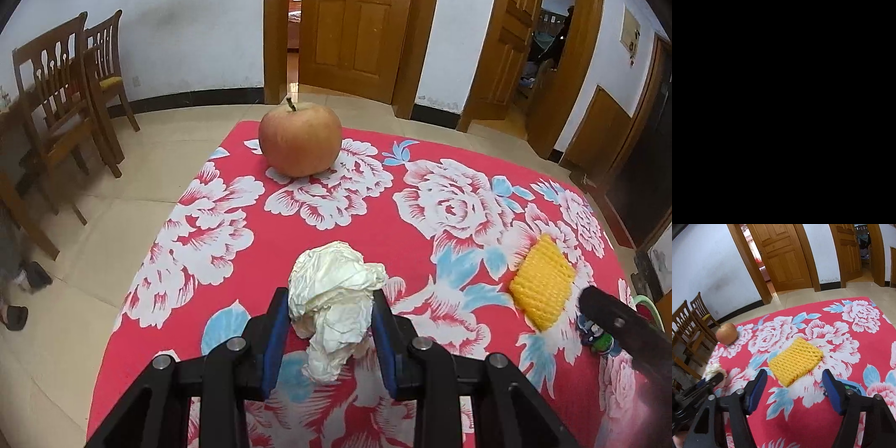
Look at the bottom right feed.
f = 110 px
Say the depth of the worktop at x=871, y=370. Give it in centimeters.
11.7 centimeters
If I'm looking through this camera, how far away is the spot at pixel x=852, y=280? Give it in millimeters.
1572 millimeters
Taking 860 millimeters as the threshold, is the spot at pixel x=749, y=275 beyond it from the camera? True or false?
True
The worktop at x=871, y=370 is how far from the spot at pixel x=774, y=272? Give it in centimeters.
209.2 centimeters
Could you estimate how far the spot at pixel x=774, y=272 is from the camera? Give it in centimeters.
175.1 centimeters
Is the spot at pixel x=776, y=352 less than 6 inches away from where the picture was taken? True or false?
False
